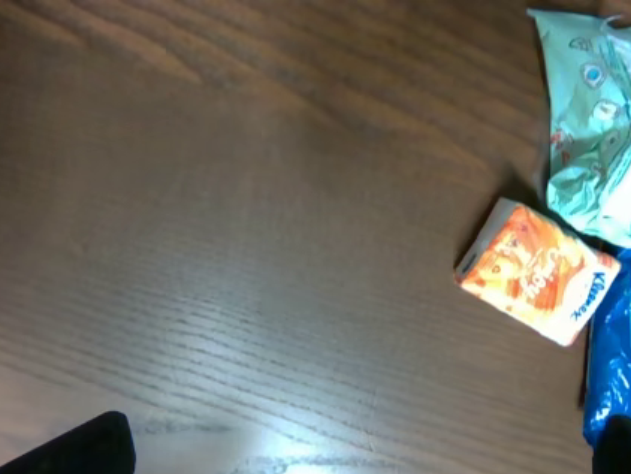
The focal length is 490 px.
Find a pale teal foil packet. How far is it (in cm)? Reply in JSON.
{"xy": [607, 62], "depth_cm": 22.4}
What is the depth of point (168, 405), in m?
0.277
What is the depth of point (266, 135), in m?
0.258
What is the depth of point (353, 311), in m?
0.277
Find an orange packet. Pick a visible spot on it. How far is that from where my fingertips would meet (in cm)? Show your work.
Where the fingertips would meet: at (356, 441), depth: about 9.5 cm
Orange packet: at (531, 269), depth: about 25.1 cm
Ahead = object depth - fingertip depth = 25.1 - 9.5 = 15.6 cm
Right of the fingertips: about 8.9 cm
Down from the fingertips: about -3.4 cm
Total distance = sqrt(ahead^2 + right^2 + down^2) = sqrt(15.6^2 + 8.9^2 + (-3.4)^2) = 18.3 cm
